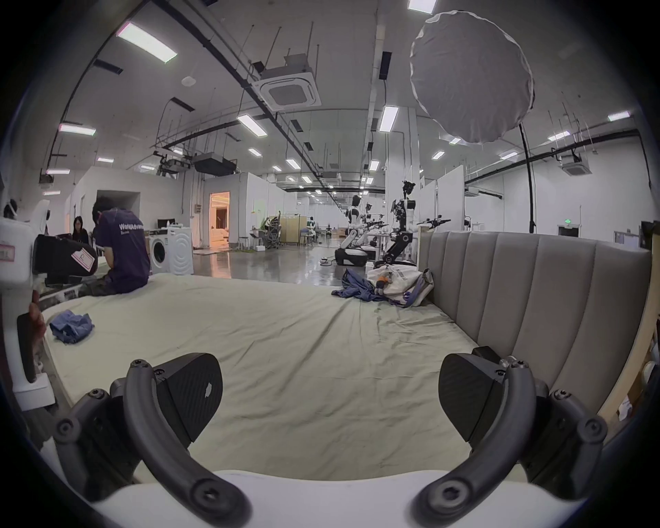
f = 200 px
The point at (386, 307) sits 0.8 m from the camera.
Of the point at (286, 400) and the point at (180, 244), the one sitting further away is the point at (180, 244).
From the lens, the point at (411, 161) is about 5.4 m away.
